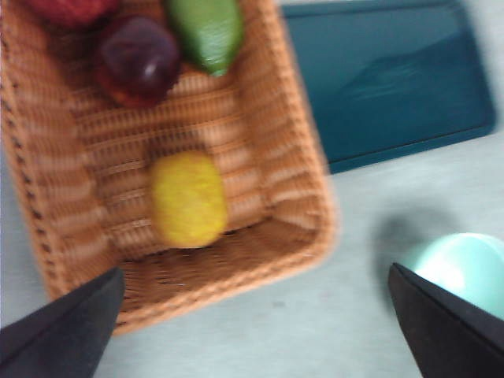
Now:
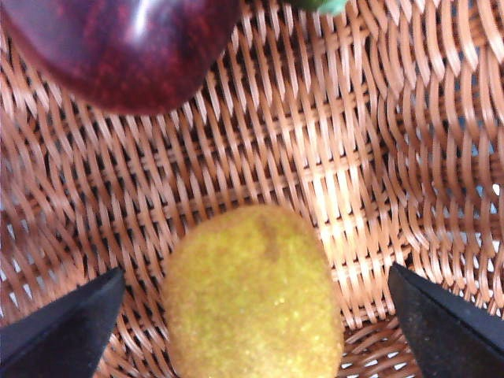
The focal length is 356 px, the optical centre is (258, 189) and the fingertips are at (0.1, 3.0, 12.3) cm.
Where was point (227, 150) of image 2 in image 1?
[170, 136]
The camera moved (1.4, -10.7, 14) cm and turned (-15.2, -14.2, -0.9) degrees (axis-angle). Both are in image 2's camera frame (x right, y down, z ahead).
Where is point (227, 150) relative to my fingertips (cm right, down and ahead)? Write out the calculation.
Match in image 1: (170, 136)
Lens distortion: small
Corrected for the turn = (170, 136) rotated by (15.2, 14.2, 0.9) degrees = (259, 35)
Disparity in y = 35 - 150 = -115 px
Pixels from centre = 35 - 189 = -154 px
Depth = (focal length · move down - pixels from centre · move ahead) / disparity = (356 · (-10.7) - (-154) · 14) / (-115) = (-3809.2 - (-2156)) / (-115) = -1653.2 / (-115) = 14.4 cm
Right of the camera = (x - centre x) · depth / focal length = (227 - 258) · 14.4 / 356 = -1.3 cm
Down from the camera = (y - centre y) · depth / focal length = (150 - 189) · 14.4 / 356 = -1.6 cm
Offset = (right, down, depth) - fingertips = (-1.3, -1.6, 14.4) - (0.1, 3.0, 12.3) = (-1.4, -4.6, 2.1) cm
Between the fingers? no
